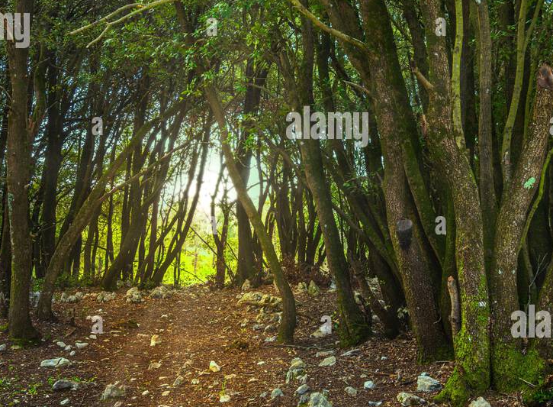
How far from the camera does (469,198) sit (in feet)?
16.6

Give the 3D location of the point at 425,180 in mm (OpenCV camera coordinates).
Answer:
(1673, -258, 6374)

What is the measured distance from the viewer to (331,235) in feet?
25.2

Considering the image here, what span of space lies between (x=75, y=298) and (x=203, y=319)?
3092 millimetres

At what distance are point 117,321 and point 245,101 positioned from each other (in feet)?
17.0

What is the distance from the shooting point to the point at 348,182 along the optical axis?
7.83 meters

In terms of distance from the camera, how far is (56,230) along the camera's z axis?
644 inches

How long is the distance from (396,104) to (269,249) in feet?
10.6

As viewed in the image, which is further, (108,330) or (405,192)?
(108,330)

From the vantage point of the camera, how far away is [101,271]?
1876 cm

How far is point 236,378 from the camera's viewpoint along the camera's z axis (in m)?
7.27

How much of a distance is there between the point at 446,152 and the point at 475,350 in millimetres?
1775

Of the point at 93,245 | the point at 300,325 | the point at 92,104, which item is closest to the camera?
the point at 300,325

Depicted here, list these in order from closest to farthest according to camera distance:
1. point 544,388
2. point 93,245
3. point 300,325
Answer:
point 544,388
point 300,325
point 93,245

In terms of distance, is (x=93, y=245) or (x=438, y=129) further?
(x=93, y=245)

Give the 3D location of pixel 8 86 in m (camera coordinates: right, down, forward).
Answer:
(-5.72, -2.53, 12.83)

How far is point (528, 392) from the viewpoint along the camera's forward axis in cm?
485

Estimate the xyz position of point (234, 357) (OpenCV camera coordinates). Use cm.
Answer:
(-55, 209, 815)

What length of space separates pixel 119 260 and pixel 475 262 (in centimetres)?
1087

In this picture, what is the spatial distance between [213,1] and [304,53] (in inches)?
101

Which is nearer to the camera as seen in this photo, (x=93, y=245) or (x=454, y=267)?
(x=454, y=267)

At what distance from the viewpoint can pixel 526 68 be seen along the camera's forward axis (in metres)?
6.92

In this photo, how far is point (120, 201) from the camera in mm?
19230
